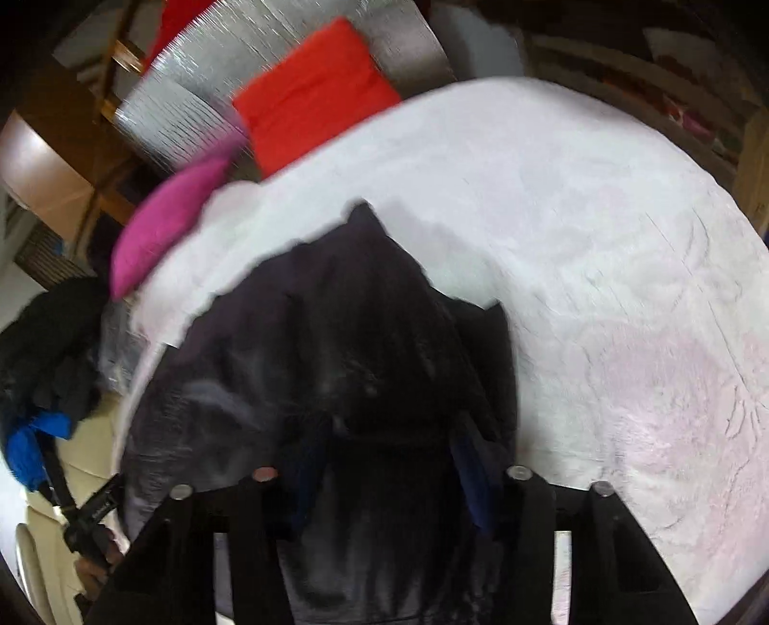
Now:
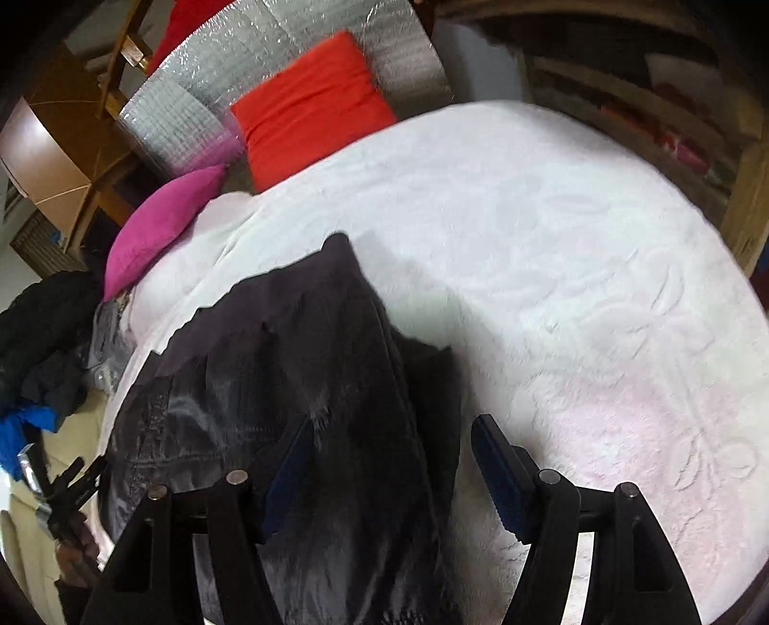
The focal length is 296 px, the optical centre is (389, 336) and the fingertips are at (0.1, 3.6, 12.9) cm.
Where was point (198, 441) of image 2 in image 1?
[222, 425]
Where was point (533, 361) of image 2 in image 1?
[579, 314]
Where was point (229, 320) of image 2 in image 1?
[251, 296]
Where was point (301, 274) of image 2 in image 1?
[326, 246]
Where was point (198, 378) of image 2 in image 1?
[221, 358]
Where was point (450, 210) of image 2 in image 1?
[473, 177]
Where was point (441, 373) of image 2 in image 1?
[494, 328]
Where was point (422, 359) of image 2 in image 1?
[470, 317]
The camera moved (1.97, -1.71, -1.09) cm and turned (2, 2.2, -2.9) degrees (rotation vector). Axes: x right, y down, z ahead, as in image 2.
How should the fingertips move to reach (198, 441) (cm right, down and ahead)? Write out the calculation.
In image 1: (222, 425)
Lens distortion: too large to triangulate
Depth ≈ 16.7 cm
Right of the camera ≈ -13.5 cm
Down from the camera ≈ 7.4 cm
Offset = (right, down, depth) - fingertips = (-13.5, 7.4, 16.7) - (0.1, 3.6, 12.9) = (-13.6, 3.8, 3.8) cm
Between the fingers? no
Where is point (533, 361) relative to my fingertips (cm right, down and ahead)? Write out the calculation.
In image 1: (579, 314)
Lens distortion: too large to triangulate
Depth ≈ 16.1 cm
Right of the camera ≈ 8.6 cm
Down from the camera ≈ 1.5 cm
Offset = (right, down, depth) - fingertips = (8.6, 1.5, 16.1) - (0.1, 3.6, 12.9) = (8.5, -2.1, 3.2) cm
Between the fingers? no
